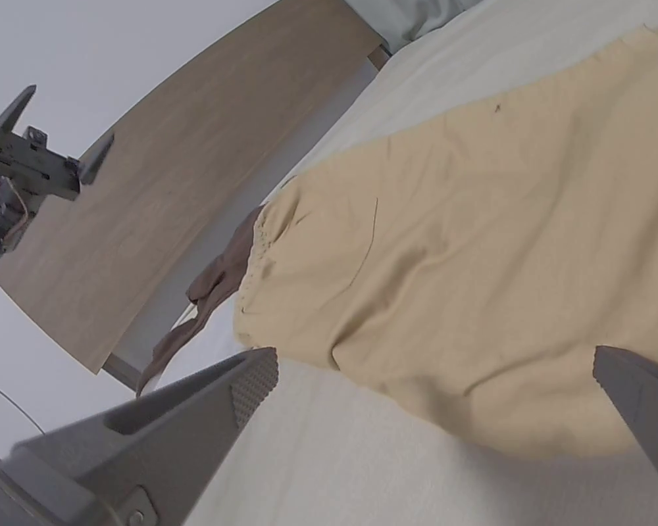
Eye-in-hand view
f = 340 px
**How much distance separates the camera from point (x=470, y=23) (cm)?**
about 65.8 centimeters

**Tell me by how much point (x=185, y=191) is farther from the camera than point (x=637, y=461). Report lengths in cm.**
about 90.5 centimeters

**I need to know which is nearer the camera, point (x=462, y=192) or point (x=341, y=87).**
point (x=462, y=192)

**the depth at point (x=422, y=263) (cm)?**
about 19.9 centimeters

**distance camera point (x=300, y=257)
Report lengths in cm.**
about 36.8 centimeters

